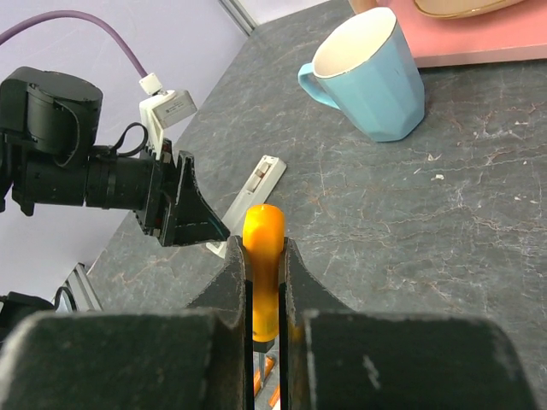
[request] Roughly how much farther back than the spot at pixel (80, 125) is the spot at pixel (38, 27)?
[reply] 34.7 centimetres
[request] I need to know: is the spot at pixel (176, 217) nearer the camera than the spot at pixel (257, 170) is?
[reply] yes
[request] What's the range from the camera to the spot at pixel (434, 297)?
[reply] 25.2 centimetres
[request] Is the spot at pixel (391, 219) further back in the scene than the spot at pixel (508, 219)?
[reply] yes
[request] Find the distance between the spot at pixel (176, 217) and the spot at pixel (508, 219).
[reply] 28.9 centimetres
